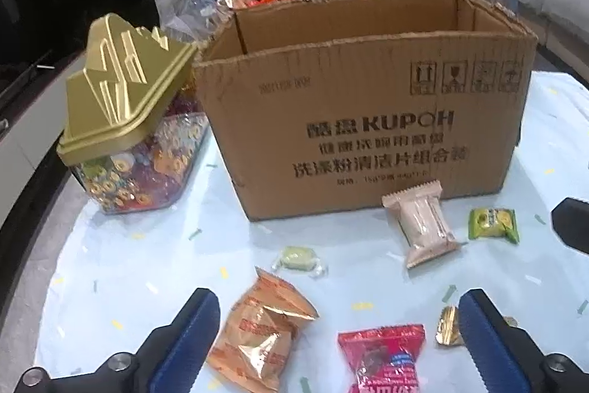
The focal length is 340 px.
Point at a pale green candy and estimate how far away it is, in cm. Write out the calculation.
Position in the image: (298, 260)
Edges: (278, 257), (321, 263)
Size in the image = √((321 − 278)² + (263 − 257)²) = 43 px
Actual size ≈ 3.4 cm
Distance from the camera = focal length × actual size ÷ size in the image = 340 × 3.4 ÷ 43 = 26.9 cm
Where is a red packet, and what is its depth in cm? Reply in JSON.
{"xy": [383, 375], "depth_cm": 17.1}
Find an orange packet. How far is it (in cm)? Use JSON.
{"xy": [260, 337], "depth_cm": 19.2}
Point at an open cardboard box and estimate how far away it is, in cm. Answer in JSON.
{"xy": [363, 111], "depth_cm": 22.2}
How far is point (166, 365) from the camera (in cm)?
7.1
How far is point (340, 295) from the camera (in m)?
0.24
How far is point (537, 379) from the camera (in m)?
0.06
